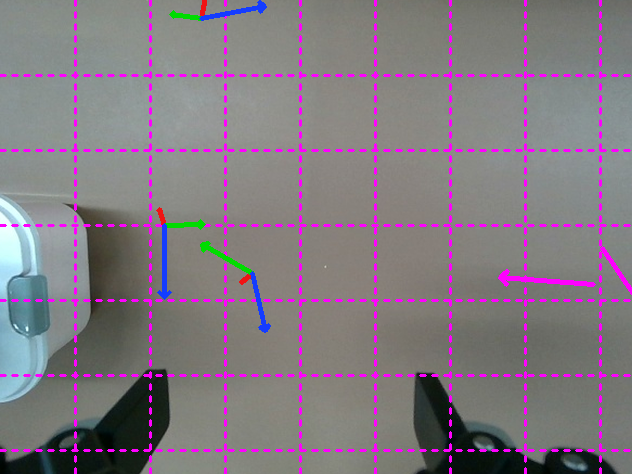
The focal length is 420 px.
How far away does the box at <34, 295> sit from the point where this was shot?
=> approximately 445 millimetres
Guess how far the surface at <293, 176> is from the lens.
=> approximately 563 millimetres
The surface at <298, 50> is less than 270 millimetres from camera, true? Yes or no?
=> no
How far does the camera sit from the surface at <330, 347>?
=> approximately 596 millimetres
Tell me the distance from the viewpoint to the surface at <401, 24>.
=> approximately 527 millimetres
